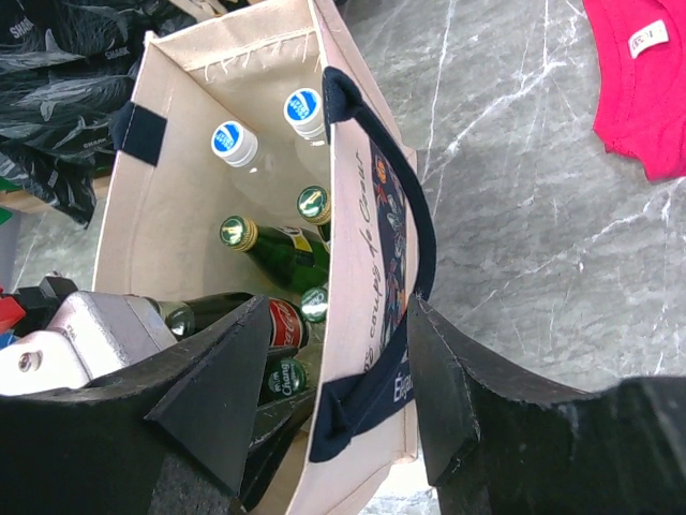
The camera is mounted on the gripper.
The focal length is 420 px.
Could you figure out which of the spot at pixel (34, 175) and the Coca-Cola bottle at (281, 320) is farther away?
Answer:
That would be the spot at pixel (34, 175).
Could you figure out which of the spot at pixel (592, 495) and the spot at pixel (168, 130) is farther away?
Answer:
That would be the spot at pixel (168, 130).
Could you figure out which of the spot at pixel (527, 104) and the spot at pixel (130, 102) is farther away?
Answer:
That would be the spot at pixel (527, 104).
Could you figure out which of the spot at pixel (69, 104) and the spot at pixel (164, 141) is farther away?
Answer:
That would be the spot at pixel (69, 104).
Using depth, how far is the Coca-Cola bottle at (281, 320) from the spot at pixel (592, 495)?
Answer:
I'd say 30.8 centimeters.
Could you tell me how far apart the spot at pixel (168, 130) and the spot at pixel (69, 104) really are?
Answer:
It comes to 17.5 centimeters.
